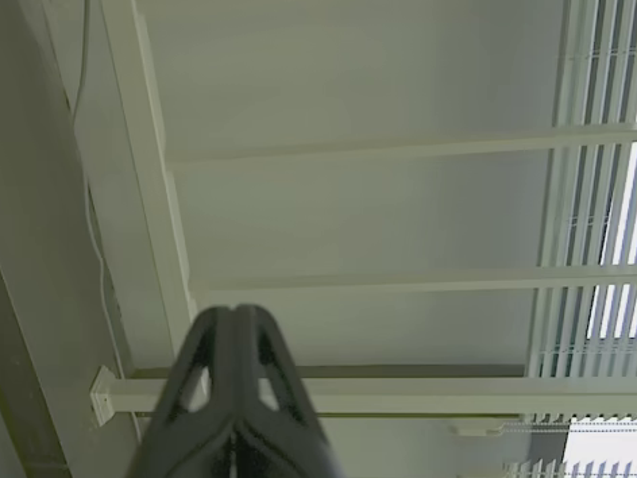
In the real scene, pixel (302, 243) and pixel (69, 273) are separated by 360 mm, point to point.
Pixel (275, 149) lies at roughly 807 mm from the camera.
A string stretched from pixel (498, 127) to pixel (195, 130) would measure 439 mm.
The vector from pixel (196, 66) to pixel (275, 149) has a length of 254 mm.
